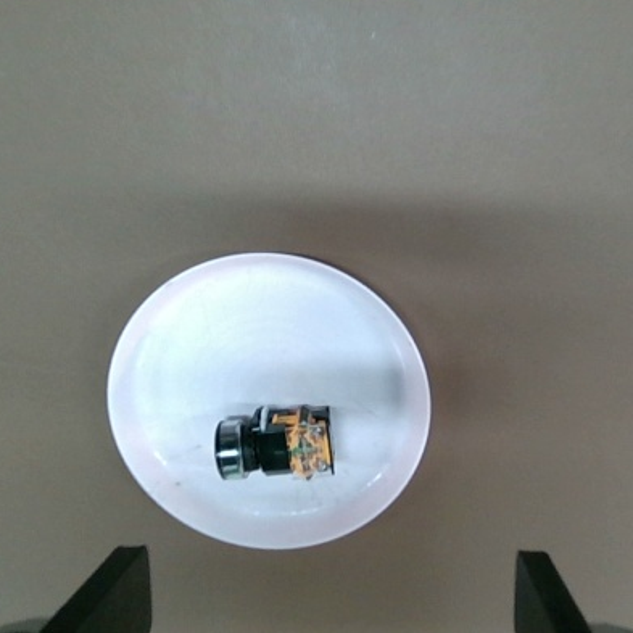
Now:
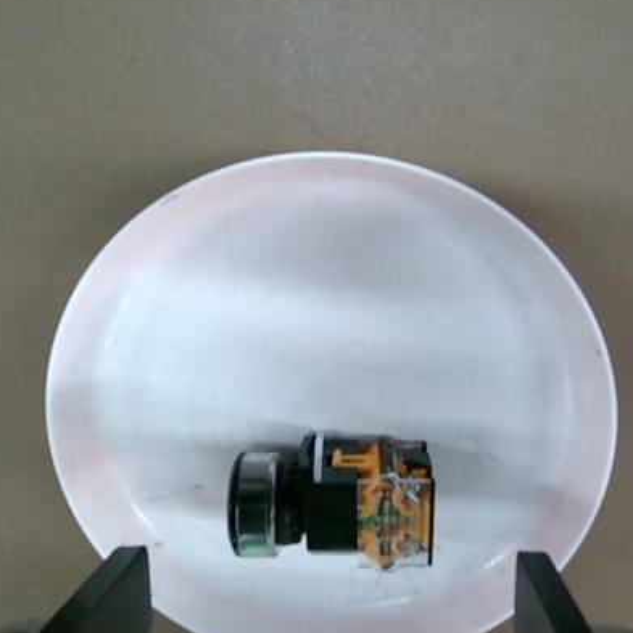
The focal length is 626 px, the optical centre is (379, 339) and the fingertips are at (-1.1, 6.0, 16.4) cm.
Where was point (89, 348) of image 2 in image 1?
[128, 370]
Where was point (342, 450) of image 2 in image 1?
[278, 414]
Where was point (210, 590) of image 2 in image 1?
[210, 506]
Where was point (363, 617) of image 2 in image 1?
[300, 513]
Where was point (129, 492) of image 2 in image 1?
[158, 452]
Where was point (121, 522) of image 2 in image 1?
[155, 470]
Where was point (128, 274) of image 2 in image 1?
[147, 326]
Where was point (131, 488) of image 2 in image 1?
[159, 450]
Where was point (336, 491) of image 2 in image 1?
[274, 436]
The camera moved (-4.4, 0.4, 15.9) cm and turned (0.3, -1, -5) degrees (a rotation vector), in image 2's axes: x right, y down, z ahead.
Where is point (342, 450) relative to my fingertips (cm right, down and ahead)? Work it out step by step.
In image 1: (278, 414)
Lens distortion: small
With the camera's turn undone = (278, 414) rotated by (-0.3, 1, 5) degrees = (283, 409)
Shift in x = 283 - 342 = -59 px
Pixels from centre = 283 - 379 = -96 px
Depth = (focal length * move right - pixels from centre * move ahead) / shift = (626 * (-4.4) - (-96) * 15.9) / (-59) = (-2754.4 - (-1526.4)) / (-59) = -1228 / (-59) = 20.8 cm
Right of the camera = (x - centre x) * depth / focal length = (342 - 379) * 20.8 / 626 = -1.2 cm
Down from the camera = (y - centre y) * depth / focal length = (450 - 339) * 20.8 / 626 = 3.7 cm
Offset = (right, down, depth) - fingertips = (-1.2, 3.7, 20.8) - (-1.1, 6.0, 16.4) = (-0.1, -2.3, 4.4) cm
Between the fingers? no
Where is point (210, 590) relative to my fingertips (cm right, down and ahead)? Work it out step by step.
In image 1: (210, 506)
Lens distortion: small
With the camera's turn undone = (210, 506) rotated by (-0.3, 1, 5) degrees = (207, 494)
Shift in y = 494 - 590 = -96 px
Pixels from centre = 494 - 339 = 155 px
Depth = (focal length * move down - pixels from centre * move ahead) / shift = (626 * 0.4 - 155 * 15.9) / (-96) = (250.4 - 2464.5) / (-96) = -2214.1 / (-96) = 23.1 cm
Right of the camera = (x - centre x) * depth / focal length = (210 - 379) * 23.1 / 626 = -6.2 cm
Down from the camera = (y - centre y) * depth / focal length = (590 - 339) * 23.1 / 626 = 9.3 cm
Offset = (right, down, depth) - fingertips = (-6.2, 9.3, 23.1) - (-1.1, 6.0, 16.4) = (-5.1, 3.3, 6.7) cm
Between the fingers? no
